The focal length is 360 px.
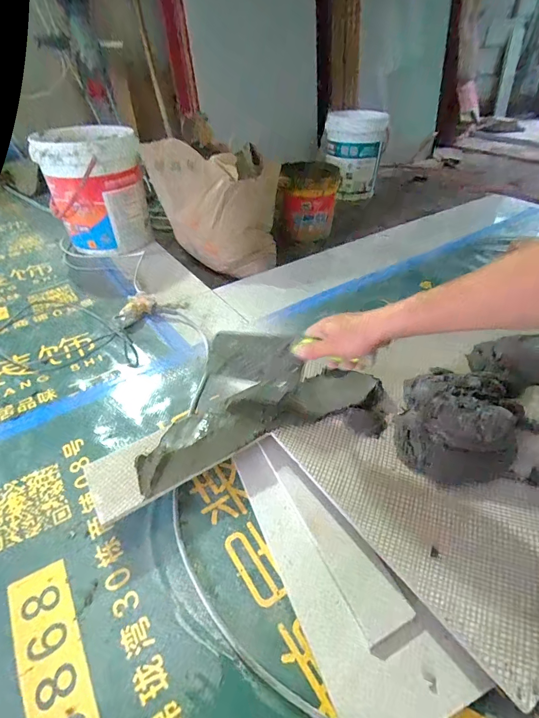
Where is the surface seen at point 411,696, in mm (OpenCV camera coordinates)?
(152, 364, 390)

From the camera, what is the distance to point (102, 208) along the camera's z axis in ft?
3.645

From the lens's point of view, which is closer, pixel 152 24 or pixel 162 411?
pixel 162 411

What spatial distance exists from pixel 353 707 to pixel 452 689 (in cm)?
10.9

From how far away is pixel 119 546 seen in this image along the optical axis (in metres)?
0.518

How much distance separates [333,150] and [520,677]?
188.1 cm

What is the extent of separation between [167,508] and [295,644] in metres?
0.249

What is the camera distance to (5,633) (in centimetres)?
43.7

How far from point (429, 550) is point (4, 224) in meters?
1.735

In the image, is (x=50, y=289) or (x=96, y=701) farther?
(x=50, y=289)

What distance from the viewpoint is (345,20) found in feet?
4.557

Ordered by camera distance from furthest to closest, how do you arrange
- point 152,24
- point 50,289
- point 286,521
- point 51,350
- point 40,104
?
point 40,104 > point 152,24 > point 50,289 > point 51,350 > point 286,521

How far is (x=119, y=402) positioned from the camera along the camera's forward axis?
0.731 meters

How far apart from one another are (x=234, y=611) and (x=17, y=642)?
257mm

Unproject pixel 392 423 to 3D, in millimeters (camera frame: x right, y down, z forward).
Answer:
(205, 109, 607)

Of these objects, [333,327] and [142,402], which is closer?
[333,327]

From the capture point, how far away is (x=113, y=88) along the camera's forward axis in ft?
5.572

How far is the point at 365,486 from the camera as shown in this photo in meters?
0.527

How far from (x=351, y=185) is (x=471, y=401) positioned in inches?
61.90

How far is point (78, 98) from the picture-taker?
1708 millimetres

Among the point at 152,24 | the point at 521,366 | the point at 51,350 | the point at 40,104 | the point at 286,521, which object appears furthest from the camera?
the point at 40,104

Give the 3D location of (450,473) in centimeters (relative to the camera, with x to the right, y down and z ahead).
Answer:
(26.2, 16.5, 52.5)

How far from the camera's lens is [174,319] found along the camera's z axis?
934 millimetres
